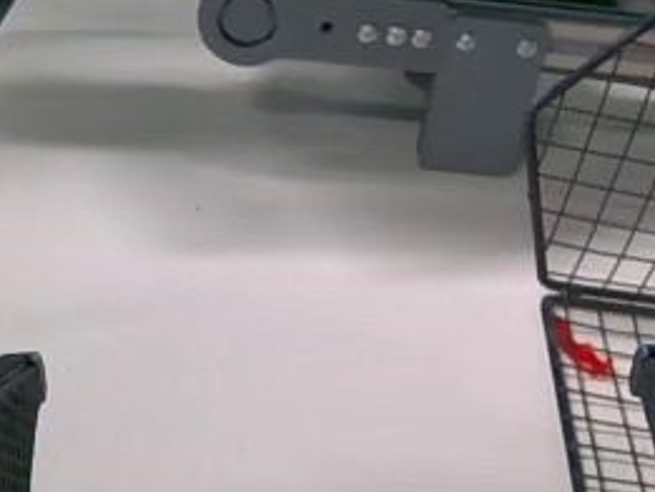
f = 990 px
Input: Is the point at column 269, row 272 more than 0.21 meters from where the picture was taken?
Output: Yes.
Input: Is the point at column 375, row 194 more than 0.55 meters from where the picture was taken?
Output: No.
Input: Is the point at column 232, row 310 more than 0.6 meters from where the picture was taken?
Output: No.
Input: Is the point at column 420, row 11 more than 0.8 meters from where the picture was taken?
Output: No.
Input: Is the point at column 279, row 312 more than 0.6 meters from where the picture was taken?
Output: No.
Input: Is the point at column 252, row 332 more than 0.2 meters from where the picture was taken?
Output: Yes.
